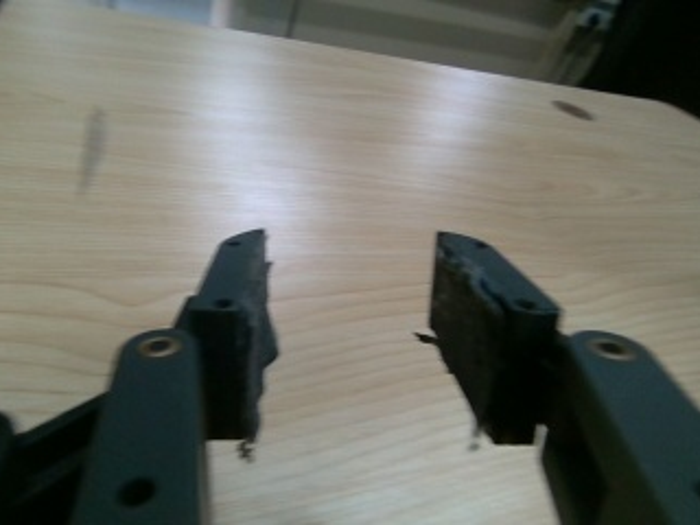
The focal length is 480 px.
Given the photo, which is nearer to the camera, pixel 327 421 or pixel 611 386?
pixel 611 386

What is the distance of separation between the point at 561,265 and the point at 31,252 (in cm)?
25.2

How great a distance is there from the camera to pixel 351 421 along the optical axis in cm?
15.3

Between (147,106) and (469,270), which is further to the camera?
(147,106)

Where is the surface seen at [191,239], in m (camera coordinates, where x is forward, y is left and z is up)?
(0.195, 0.067, 0.010)

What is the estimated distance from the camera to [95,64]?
0.957 feet

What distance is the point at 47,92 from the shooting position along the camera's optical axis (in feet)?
0.81

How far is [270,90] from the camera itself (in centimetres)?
33.8

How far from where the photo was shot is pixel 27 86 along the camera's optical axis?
9.72 inches

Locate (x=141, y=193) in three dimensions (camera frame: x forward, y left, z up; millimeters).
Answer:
(207, 95, 31)

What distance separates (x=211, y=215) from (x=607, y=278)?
213 mm

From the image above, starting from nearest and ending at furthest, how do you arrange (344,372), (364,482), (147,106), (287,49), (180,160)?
(364,482)
(344,372)
(180,160)
(147,106)
(287,49)

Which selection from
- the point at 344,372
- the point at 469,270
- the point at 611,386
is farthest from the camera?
the point at 344,372

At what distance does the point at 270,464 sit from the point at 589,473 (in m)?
0.09

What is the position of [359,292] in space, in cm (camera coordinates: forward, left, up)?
(20.2, -0.4, -1.3)

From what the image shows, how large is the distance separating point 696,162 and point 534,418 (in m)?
0.53

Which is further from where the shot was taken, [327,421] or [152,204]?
[152,204]

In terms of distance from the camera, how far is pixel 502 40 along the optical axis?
1.71 metres

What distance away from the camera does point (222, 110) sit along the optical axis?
0.960 feet

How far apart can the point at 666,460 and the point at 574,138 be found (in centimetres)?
45.2

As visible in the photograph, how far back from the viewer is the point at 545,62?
72.28 inches

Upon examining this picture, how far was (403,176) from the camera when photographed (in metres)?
0.29

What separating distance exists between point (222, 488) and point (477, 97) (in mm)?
434
